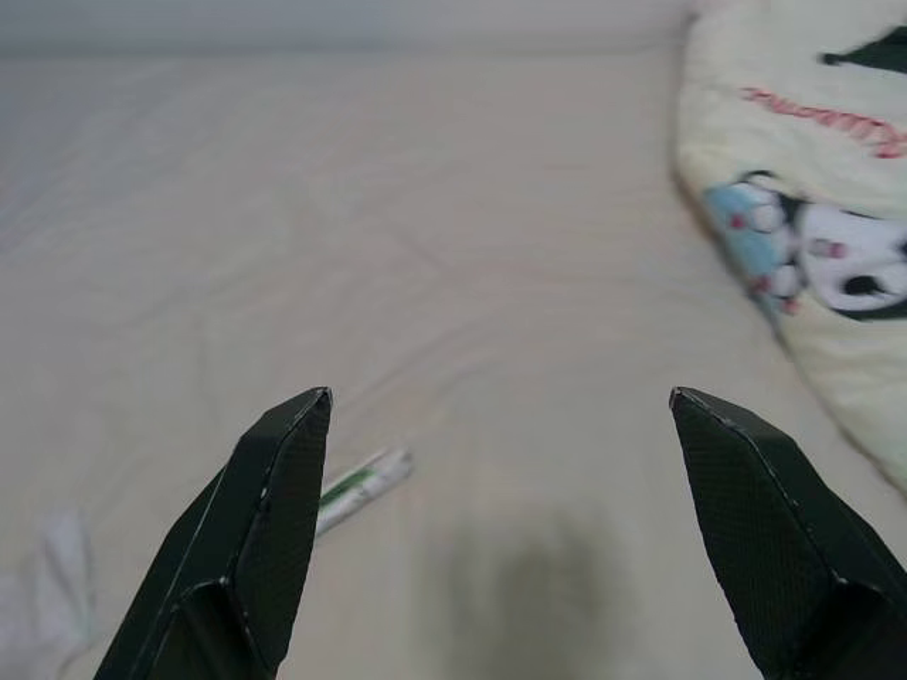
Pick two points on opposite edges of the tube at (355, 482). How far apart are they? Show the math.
Real span ~ 2.7 cm
Edges: (347, 471), (368, 501)
Span in pixels = sqrt((368 - 347)**2 + (501 - 471)**2) = 37 px
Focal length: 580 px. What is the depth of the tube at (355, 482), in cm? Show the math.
Distance from the camera = focal length * real span / span in pixels = 580 * 2.7 / 37 = 42.3 cm
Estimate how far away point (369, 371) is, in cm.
49.2
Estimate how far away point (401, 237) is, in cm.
59.9
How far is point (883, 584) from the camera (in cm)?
6.4
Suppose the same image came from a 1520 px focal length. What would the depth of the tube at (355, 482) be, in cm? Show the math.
Distance from the camera = focal length * real span / span in pixels = 1520 * 2.7 / 37 = 110.9 cm
